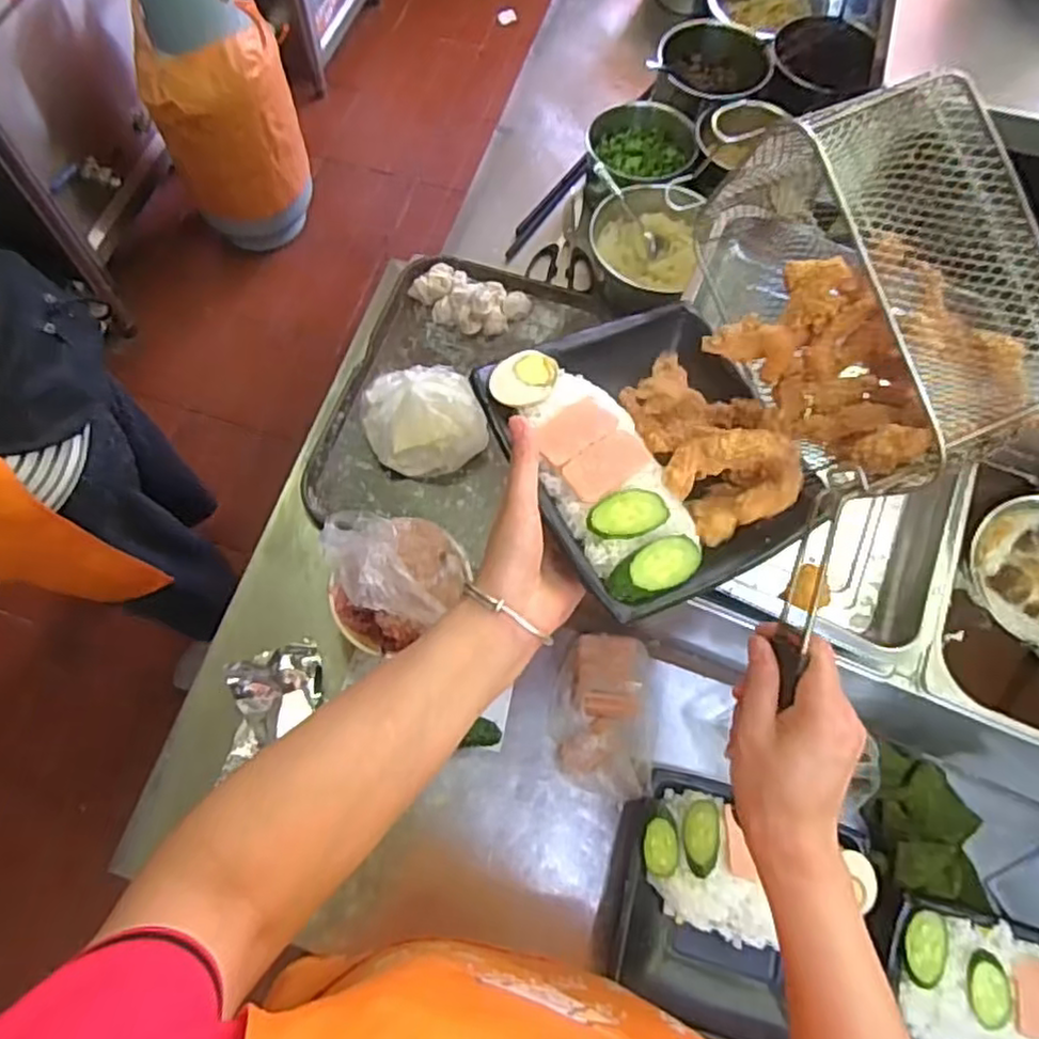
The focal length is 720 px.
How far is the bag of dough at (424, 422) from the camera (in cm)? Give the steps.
Endpoints: (361, 422), (487, 422)
Real size ≈ 14.7 cm
Size in pixels = 487 - 361 = 126 px
Distance from the camera = focal length · real size / size in pixels = 720 · 14.7 / 126 = 84.0 cm
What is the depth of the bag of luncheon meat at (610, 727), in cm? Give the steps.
Endpoints: (603, 633), (603, 795)
Real size ≈ 16.6 cm
Size in pixels = 795 - 633 = 162 px
Distance from the camera = focal length · real size / size in pixels = 720 · 16.6 / 162 = 73.8 cm
